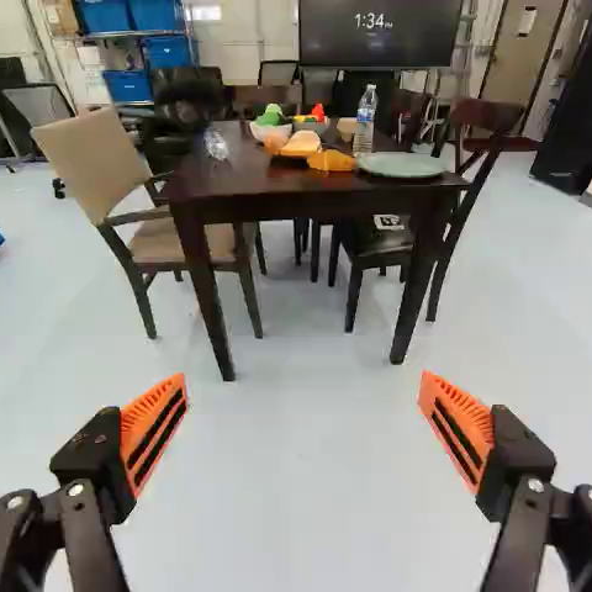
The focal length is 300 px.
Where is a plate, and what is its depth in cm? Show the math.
Pixel: (400, 165)
Endpoints: (358, 165), (444, 165)
Apparent size = 444 - 358 = 86 px
True size ≈ 24.0 cm
Distance = focal length × true size / apparent size = 300 × 24.0 / 86 = 83.7 cm
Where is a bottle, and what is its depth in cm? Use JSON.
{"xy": [368, 107], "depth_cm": 86.5}
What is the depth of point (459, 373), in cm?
117.8
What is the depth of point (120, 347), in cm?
127.0
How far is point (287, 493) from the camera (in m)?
0.855
